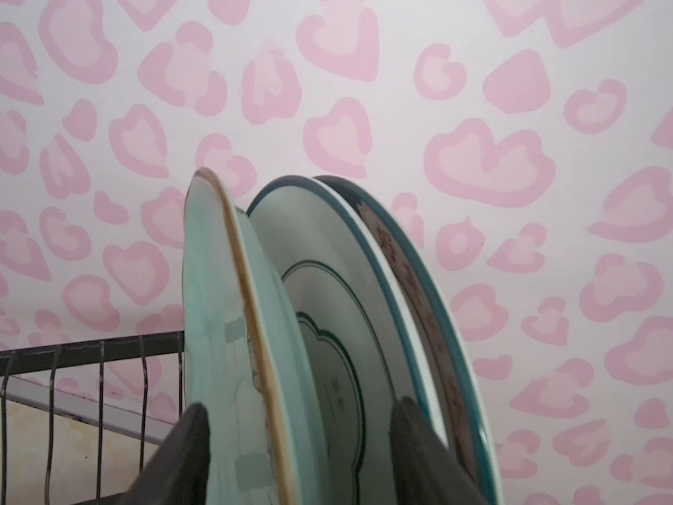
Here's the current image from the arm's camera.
Am I, at my fingertips, closer than 3 cm to the navy lettered-rim plate seen at (x=412, y=277)?
Answer: No.
